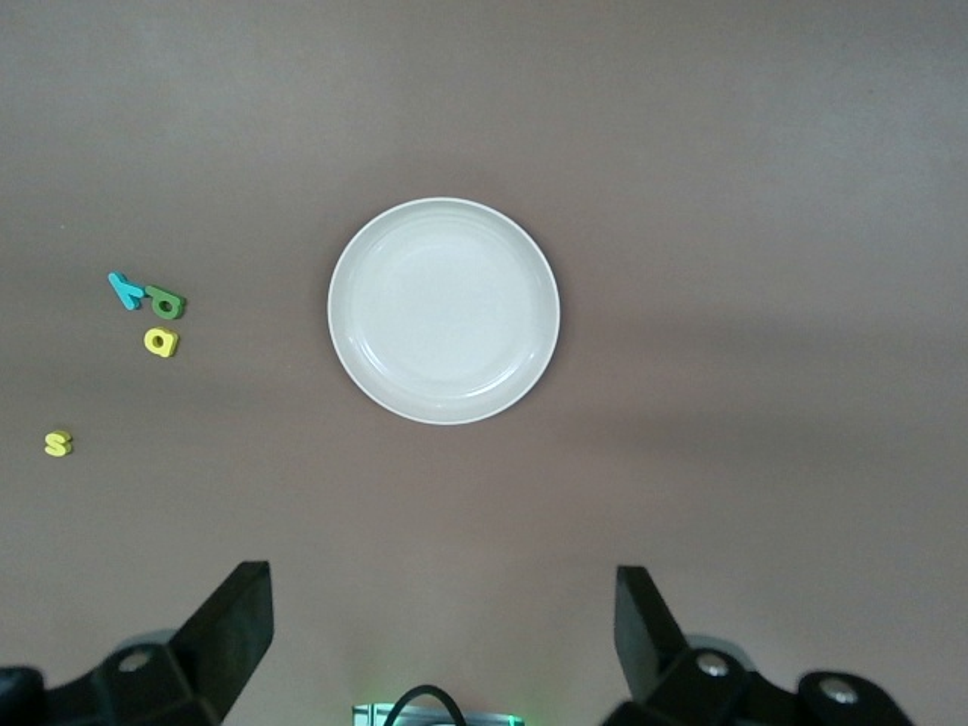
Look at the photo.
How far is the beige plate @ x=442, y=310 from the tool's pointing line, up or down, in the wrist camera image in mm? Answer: 66 up
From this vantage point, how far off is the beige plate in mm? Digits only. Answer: 522
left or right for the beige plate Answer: left
